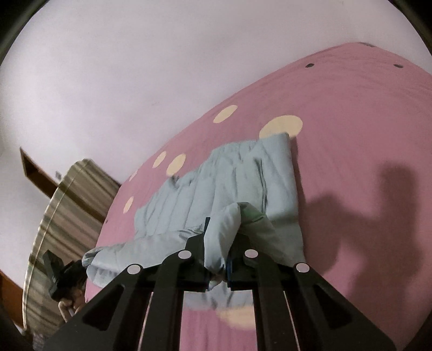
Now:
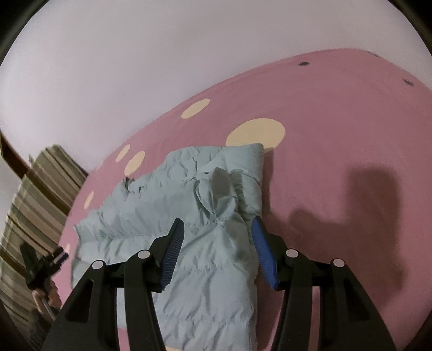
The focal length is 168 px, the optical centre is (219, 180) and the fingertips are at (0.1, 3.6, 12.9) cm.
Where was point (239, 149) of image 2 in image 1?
[271, 139]
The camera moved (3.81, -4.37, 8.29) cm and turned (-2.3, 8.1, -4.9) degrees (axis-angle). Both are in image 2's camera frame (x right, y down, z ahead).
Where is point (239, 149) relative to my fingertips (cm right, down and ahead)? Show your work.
Match in image 1: (271, 139)
Lens distortion: too large to triangulate
Depth ≈ 24.1 cm
Right of the camera = (x - centre x) · depth / focal length = (239 - 219) · 24.1 / 168 = 2.9 cm
Down from the camera = (y - centre y) · depth / focal length = (149 - 180) · 24.1 / 168 = -4.4 cm
From the fingertips = (right, down, depth) - fingertips = (2.9, -4.4, 24.1) - (0.1, 3.6, 12.9) = (2.8, -8.0, 11.2) cm
Is that point where the fingertips would close? no
